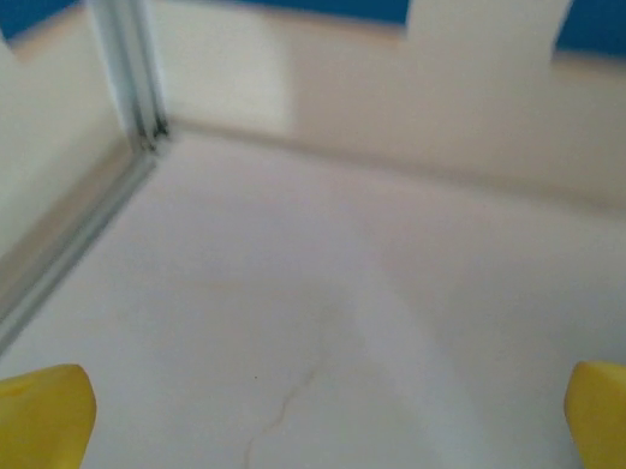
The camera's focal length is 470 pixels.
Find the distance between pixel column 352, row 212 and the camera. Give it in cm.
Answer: 43.3 centimeters.
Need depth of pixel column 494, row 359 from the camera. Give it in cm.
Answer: 33.4 centimeters.
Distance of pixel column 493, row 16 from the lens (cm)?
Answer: 38.0 centimeters.
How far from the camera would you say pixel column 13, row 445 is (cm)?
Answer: 7.5 centimeters.
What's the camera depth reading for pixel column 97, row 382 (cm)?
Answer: 31.4 centimeters.
